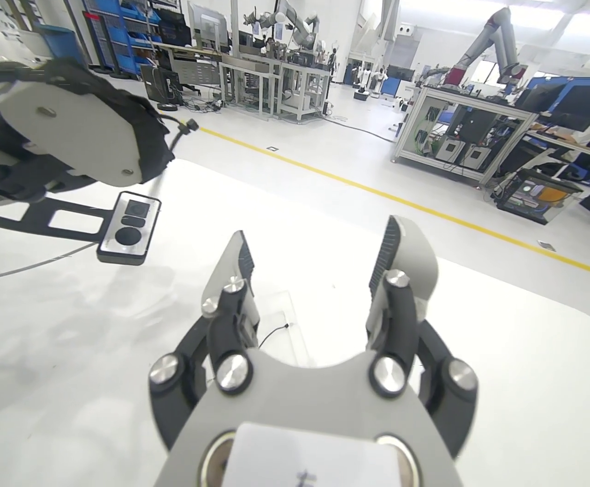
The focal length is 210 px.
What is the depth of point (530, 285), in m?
1.47
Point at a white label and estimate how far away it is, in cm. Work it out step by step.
Position in the image: (267, 455)
Edges: (230, 454), (396, 454)
Apparent size = 396 - 230 = 166 px
Actual size ≈ 3.4 cm
Distance from the camera = focal length · actual size / apparent size = 210 · 3.4 / 166 = 4.3 cm
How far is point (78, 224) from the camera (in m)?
0.32
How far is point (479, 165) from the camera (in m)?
2.62
